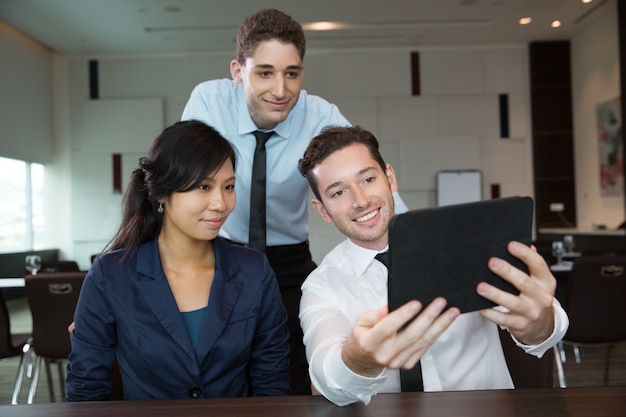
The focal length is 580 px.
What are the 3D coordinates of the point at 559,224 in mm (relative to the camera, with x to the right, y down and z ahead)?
(3901, 253, 9211)

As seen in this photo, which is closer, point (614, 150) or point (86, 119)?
point (614, 150)

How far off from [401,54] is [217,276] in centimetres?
842

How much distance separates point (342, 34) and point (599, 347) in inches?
219

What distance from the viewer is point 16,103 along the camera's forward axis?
843 centimetres

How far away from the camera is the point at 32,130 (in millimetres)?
8820

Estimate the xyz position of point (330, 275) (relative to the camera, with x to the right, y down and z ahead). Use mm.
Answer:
(46, 175, 1522)

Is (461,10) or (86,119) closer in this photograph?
(461,10)

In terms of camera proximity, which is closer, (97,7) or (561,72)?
(97,7)

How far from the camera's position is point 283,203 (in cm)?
224

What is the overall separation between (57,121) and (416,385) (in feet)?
31.1

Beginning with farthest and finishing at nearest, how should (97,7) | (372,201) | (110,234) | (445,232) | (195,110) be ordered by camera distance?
(110,234) > (97,7) > (195,110) > (372,201) > (445,232)

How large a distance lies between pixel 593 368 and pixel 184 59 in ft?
24.6

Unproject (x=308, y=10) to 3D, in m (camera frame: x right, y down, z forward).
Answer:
(-0.06, -2.58, 7.57)

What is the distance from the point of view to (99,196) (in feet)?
30.5

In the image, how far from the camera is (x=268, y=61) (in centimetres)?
191

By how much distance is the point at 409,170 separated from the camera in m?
9.28

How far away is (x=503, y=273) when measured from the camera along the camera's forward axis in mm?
893

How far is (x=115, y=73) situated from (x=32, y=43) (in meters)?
1.25

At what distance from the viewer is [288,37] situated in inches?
75.7

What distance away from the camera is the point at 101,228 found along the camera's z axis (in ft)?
30.4

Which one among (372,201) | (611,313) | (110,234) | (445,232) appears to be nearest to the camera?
(445,232)

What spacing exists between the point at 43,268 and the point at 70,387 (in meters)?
3.42
